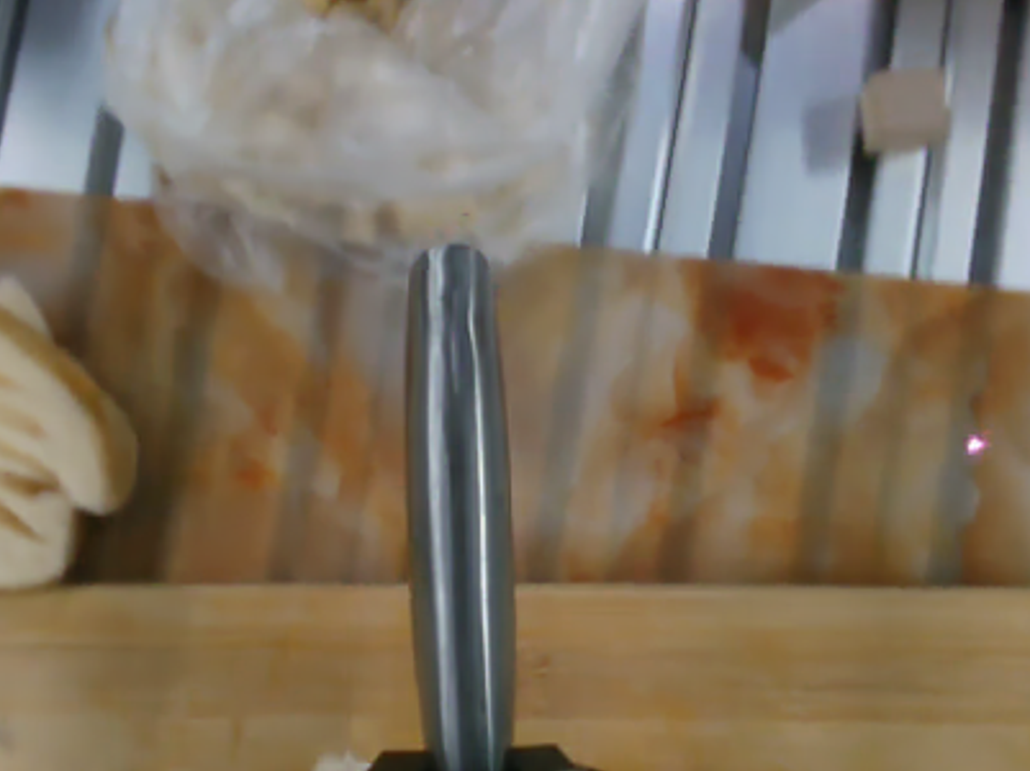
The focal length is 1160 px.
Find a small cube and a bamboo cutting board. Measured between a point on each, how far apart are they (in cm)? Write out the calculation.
Small cube: at (907, 93), depth: about 35.0 cm
Bamboo cutting board: at (913, 702), depth: about 33.6 cm
Gap in the image plane: about 18.0 cm
Depth gap = 35.0 - 33.6 = 1.4 cm
Straight-line distance = sqrt(gap in the image plane^2 + depth gap^2) = sqrt(18.0^2 + 1.4^2) = 18.1 cm
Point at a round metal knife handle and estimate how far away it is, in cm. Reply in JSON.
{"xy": [455, 379], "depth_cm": 16.1}
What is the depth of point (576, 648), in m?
0.34
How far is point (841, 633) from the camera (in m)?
0.34
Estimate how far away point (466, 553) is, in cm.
15.7
